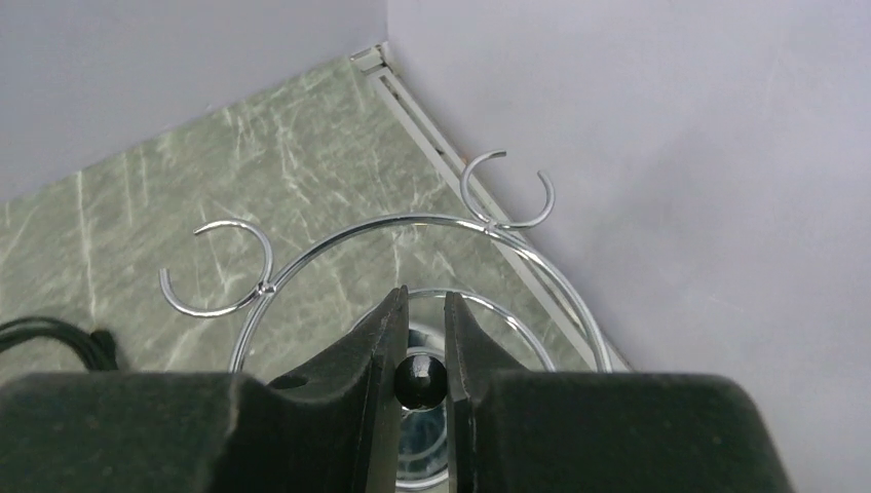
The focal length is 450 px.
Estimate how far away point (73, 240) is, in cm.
44.1
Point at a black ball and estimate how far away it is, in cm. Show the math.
Position in the image: (420, 380)
Edges: (421, 354), (421, 409)
Size in the image = 409 - 354 = 55 px
Actual size ~ 1.3 cm
Depth = focal length * actual size / size in the image = 450 * 1.3 / 55 = 10.6 cm
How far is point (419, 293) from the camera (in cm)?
45.5
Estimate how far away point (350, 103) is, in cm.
53.9
